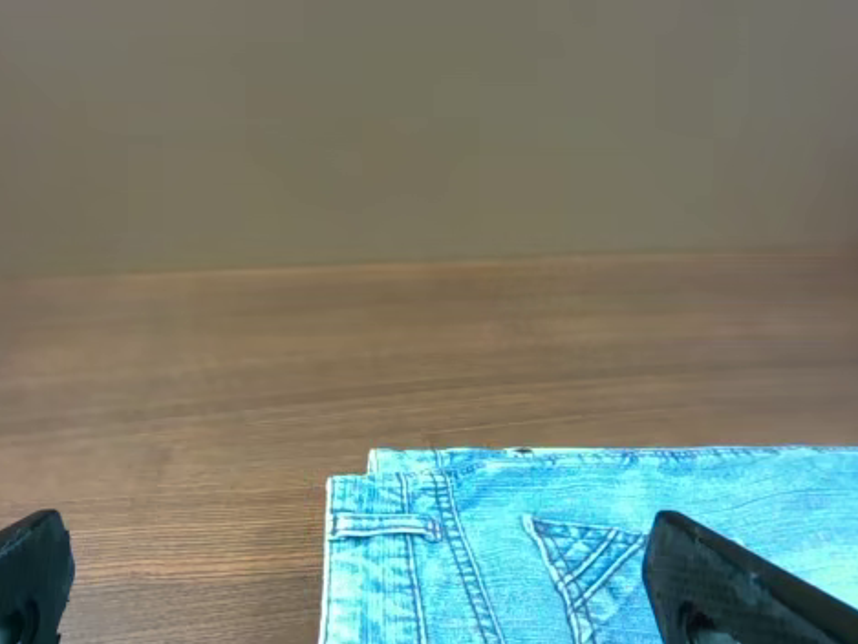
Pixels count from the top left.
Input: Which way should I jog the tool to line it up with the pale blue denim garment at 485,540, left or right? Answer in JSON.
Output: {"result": "right"}
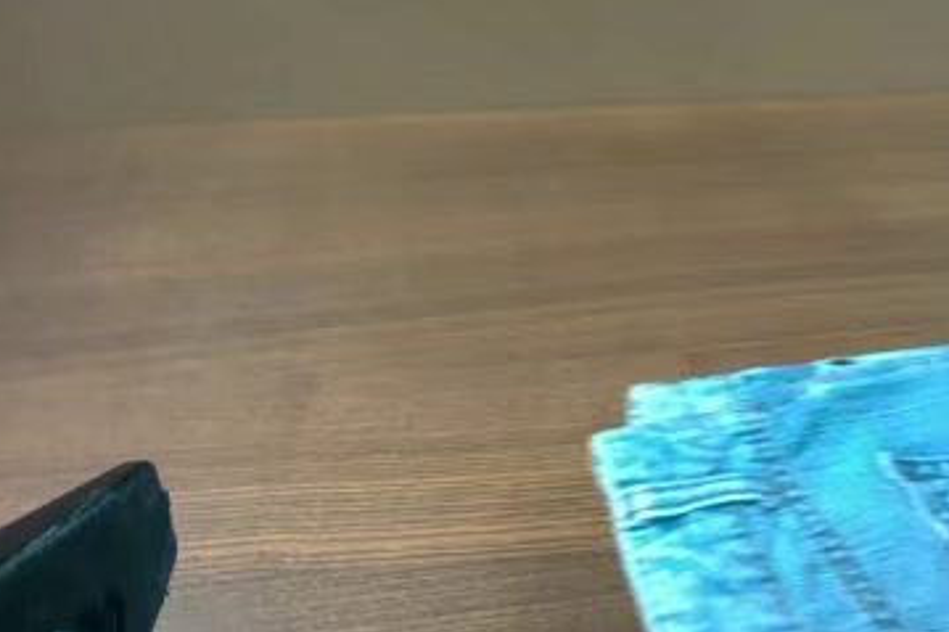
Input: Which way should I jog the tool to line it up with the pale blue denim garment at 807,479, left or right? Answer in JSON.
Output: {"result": "right"}
